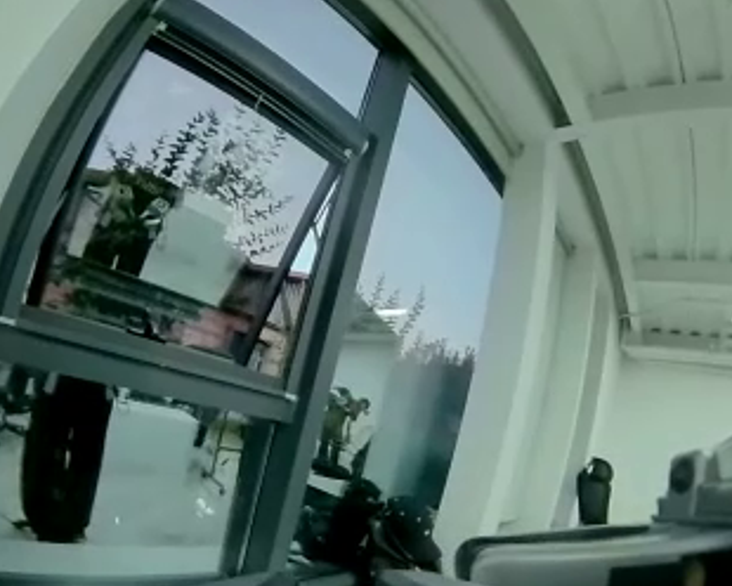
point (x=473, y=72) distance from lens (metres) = 1.6
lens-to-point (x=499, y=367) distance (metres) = 1.5
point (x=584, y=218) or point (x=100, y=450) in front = point (x=100, y=450)
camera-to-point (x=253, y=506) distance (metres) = 0.9
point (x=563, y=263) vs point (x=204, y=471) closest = point (x=204, y=471)
